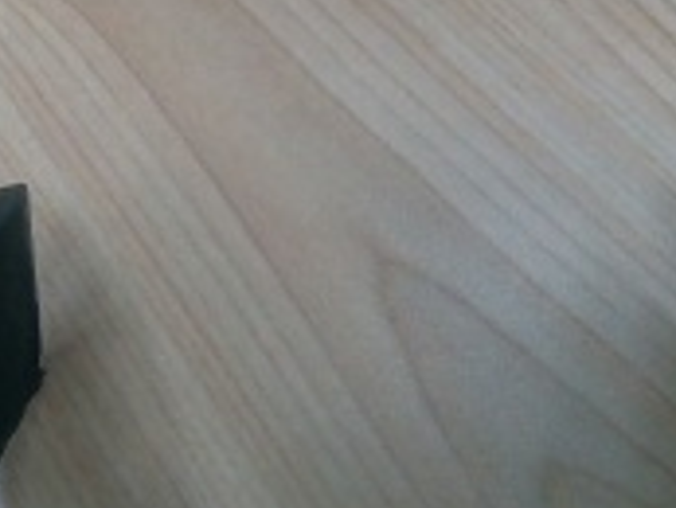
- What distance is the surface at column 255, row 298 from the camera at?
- Estimated at 0.105 metres.
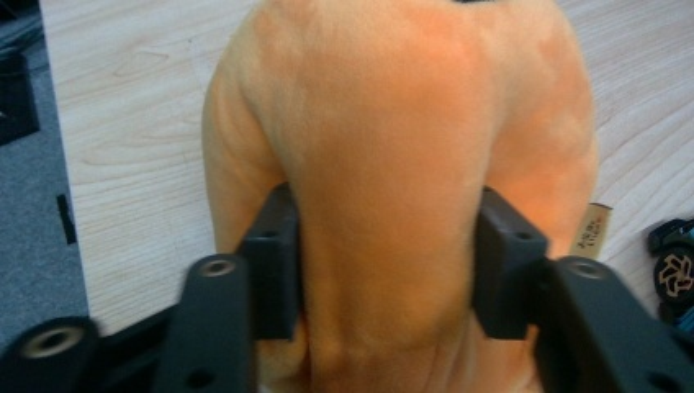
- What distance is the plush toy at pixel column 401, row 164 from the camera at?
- Estimated at 0.076 metres.
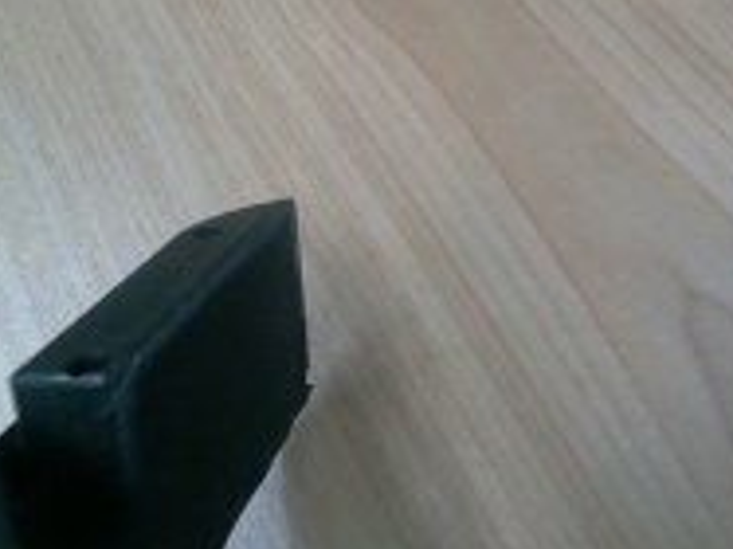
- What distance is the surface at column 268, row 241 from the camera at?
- Estimated at 0.086 metres.
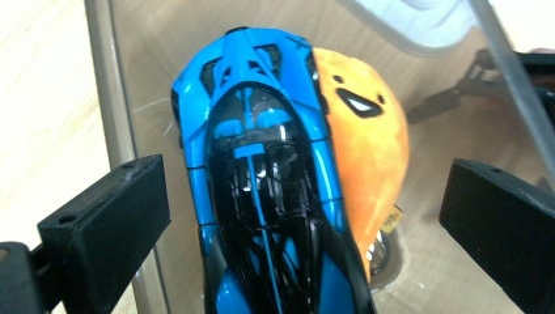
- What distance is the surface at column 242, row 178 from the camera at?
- Estimated at 0.112 metres.
